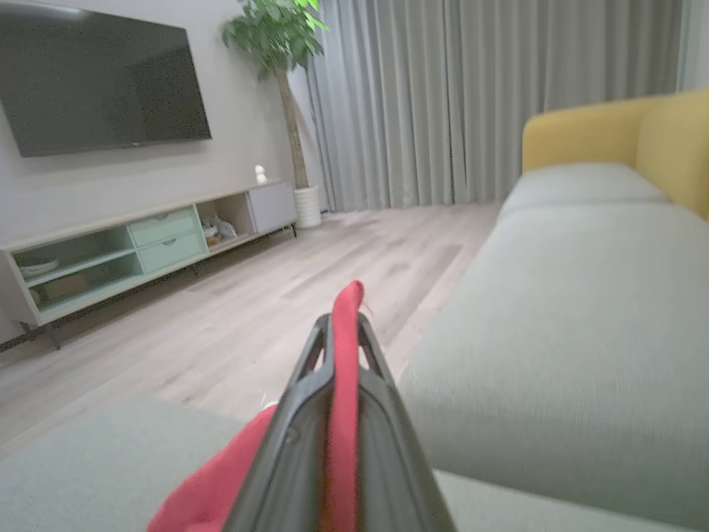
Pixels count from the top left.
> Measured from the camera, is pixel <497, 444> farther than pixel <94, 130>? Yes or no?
No.
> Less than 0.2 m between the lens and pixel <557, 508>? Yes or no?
No.
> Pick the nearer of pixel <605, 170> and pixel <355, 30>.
Pixel <605, 170>.
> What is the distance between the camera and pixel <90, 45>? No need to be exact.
Approx. 1.9 m.
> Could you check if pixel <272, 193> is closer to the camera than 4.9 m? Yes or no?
Yes.
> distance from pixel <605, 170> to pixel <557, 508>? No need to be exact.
Approx. 2.0 m.
